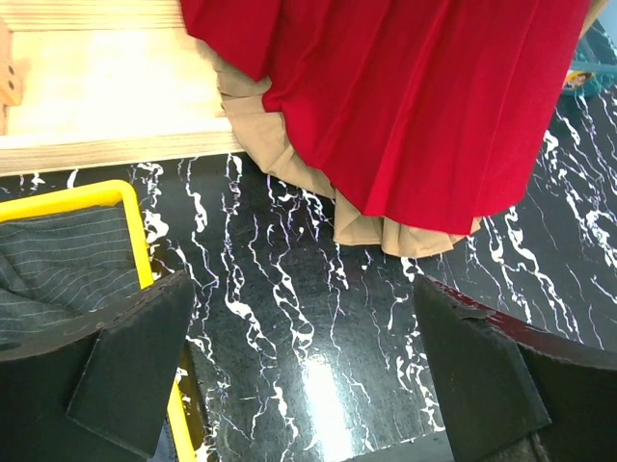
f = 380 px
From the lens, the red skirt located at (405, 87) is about 29.4 cm away.
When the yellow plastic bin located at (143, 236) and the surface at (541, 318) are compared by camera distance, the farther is the surface at (541, 318).
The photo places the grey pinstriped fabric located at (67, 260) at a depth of 38.2 cm.
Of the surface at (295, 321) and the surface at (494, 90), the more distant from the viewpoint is the surface at (295, 321).
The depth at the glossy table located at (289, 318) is 42.7 cm.
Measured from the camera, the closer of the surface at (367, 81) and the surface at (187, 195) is the surface at (367, 81).
